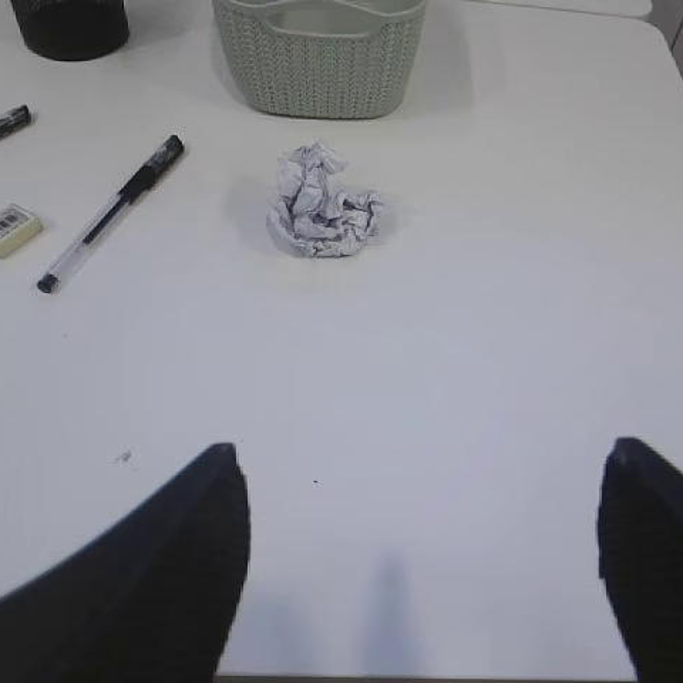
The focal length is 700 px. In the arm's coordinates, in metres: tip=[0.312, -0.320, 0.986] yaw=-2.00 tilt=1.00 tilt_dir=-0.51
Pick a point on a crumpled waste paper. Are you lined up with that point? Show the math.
Crumpled waste paper: at (322, 212)
Spot straight below the gripper: (354, 645)
Offset right in the image: about -0.029 m
Offset up in the image: about 0.239 m
Image right, in the arm's axes = (cos(yaw), sin(yaw)) = (cos(-2.00), sin(-2.00)) = (-0.416, -0.909)
Image up, in the arm's axes = (-sin(yaw), cos(yaw)) = (0.909, -0.416)
Move = offset right * image right + offset up * image up = -0.029 * (-0.416, -0.909) + 0.239 * (0.909, -0.416) = (0.229, -0.073) m
Target = tip + move = (0.312, -0.320) + (0.229, -0.073) = (0.541, -0.393) m
Length of the move = sqrt(0.229^2 + (-0.073)^2) = 0.240 m
Lined up (within 0.02 m)? 0.240 >= 0.02, so no
